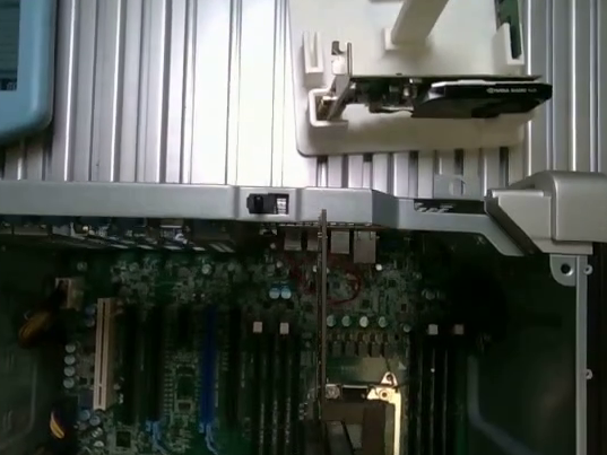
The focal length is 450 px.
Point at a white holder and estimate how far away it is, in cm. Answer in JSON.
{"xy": [415, 33], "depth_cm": 36.1}
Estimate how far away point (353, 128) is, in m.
0.374
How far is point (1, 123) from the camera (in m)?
0.344
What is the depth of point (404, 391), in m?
0.359
